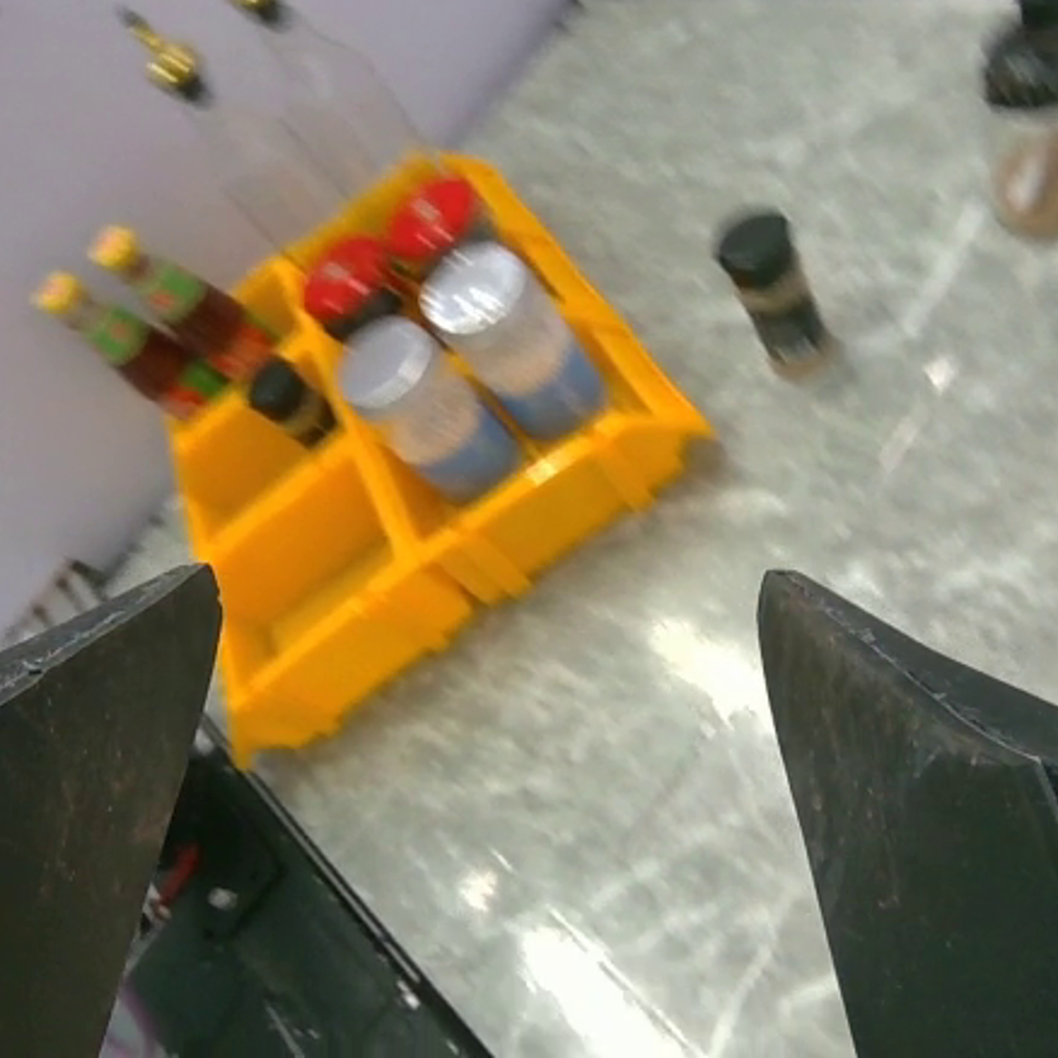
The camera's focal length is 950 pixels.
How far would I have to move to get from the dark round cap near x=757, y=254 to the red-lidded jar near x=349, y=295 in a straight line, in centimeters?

Approx. 24.9 cm

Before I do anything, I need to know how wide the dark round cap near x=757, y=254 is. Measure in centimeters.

Approx. 3.7 cm

